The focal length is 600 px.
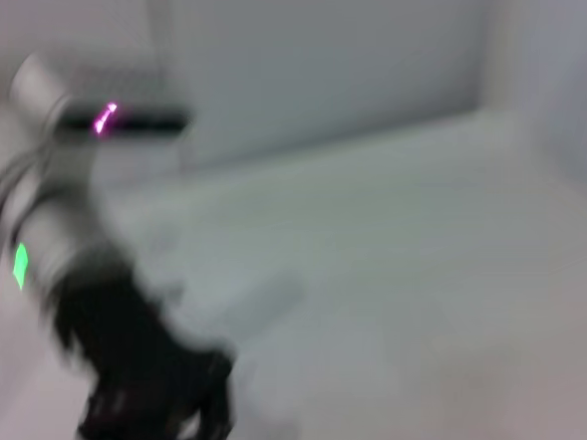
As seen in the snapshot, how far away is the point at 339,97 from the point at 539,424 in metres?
0.368

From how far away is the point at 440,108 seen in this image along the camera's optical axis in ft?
2.246

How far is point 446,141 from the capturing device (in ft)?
2.200

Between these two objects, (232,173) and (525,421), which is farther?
(232,173)

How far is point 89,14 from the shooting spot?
509mm

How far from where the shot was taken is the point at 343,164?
25.61 inches

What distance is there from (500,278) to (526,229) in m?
0.070

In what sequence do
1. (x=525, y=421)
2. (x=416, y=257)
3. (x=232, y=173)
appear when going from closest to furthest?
(x=525, y=421) → (x=416, y=257) → (x=232, y=173)

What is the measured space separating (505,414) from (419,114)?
0.366 metres

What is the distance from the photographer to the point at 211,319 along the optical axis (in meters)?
0.501

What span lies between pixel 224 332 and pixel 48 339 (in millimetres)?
144

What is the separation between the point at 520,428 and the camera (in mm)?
408

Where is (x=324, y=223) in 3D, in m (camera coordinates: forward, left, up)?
(0.581, -0.030, -0.003)

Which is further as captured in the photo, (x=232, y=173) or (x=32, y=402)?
(x=232, y=173)

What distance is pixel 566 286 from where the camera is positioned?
0.500 m

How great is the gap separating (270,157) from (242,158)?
31mm

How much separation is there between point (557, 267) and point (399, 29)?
27.2cm

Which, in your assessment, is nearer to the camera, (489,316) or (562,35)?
(489,316)

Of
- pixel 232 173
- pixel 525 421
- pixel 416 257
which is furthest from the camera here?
pixel 232 173

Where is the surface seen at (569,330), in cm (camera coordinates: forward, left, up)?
(46.7, -21.3, -8.5)

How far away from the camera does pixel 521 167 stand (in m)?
0.625

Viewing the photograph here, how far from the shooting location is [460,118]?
0.700m

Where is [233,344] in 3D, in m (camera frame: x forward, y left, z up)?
(0.479, 0.047, -0.099)
